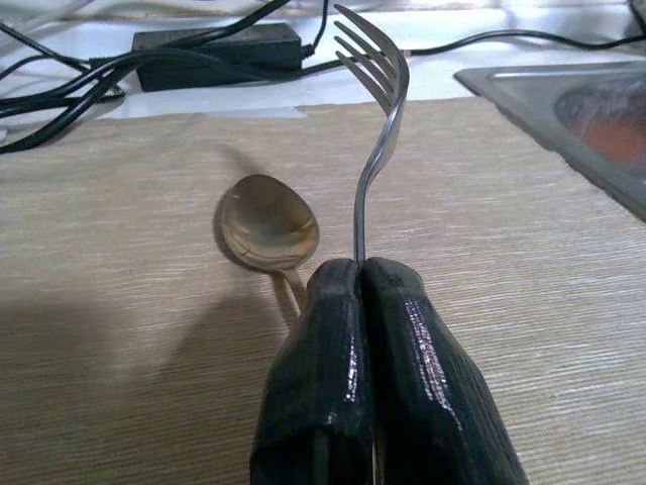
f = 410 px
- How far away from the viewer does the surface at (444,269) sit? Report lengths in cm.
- about 16.8 centimetres
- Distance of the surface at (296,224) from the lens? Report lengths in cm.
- about 18.6 centimetres
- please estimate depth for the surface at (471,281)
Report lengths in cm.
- about 16.3 centimetres
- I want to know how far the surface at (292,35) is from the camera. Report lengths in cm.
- about 33.8 centimetres
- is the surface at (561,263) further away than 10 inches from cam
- no
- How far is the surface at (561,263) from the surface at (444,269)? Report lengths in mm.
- about 52 millimetres
